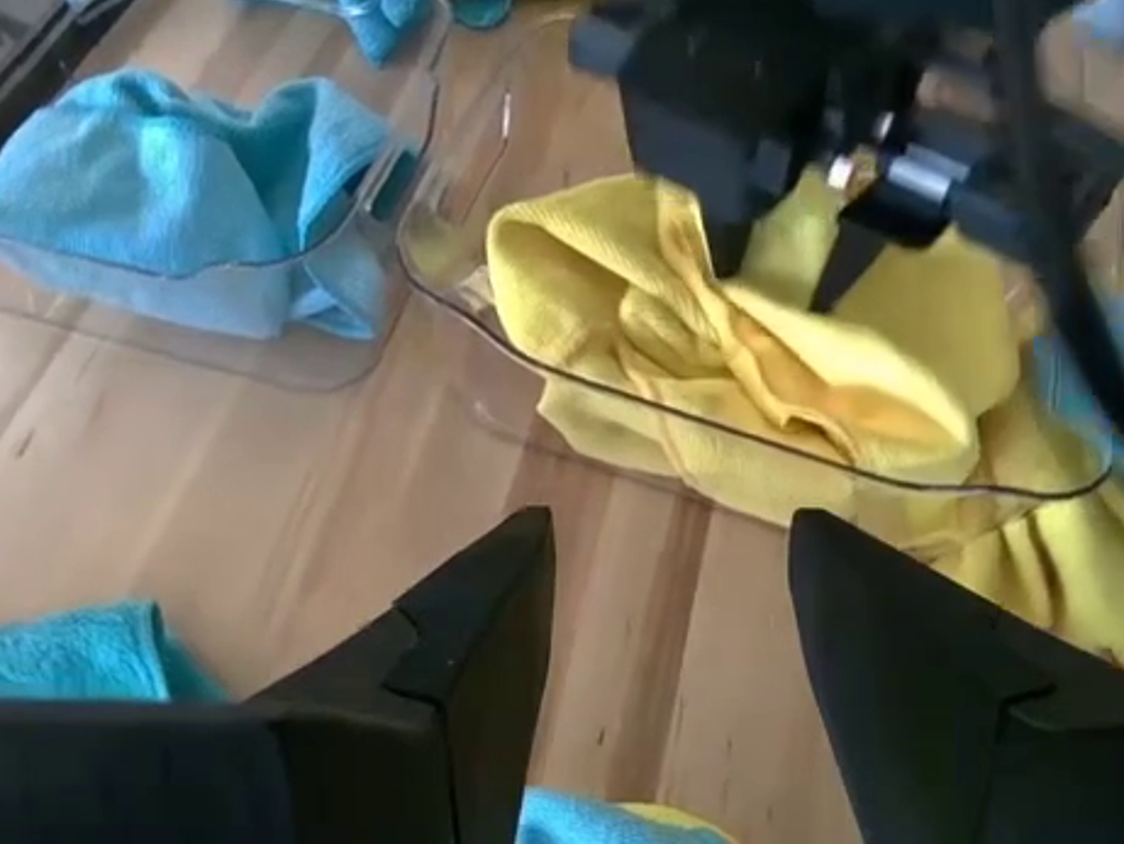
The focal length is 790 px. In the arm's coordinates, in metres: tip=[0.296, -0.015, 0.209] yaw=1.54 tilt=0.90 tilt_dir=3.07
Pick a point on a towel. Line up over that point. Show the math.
Towel: pixel (632, 330)
Where the gripper would land: (608, 770)
Offset right in the picture: about 0.006 m
Offset up in the picture: about 0.157 m
Picture right, in the arm's axes = (cos(yaw), sin(yaw)) = (cos(1.54), sin(1.54)) = (0.031, 1.000)
Picture up, in the arm's axes = (-sin(yaw), cos(yaw)) = (-1.000, 0.031)
Move = offset right * picture right + offset up * picture up = 0.006 * (0.031, 1.000) + 0.157 * (-1.000, 0.031) = (-0.157, 0.011) m
Goal = tip + move = (0.296, -0.015) + (-0.157, 0.011) = (0.139, -0.004) m
Distance to move = sqrt((-0.157)^2 + 0.011^2) = 0.157 m
Already lined up (within 0.02 m)? 0.157 >= 0.02, so no
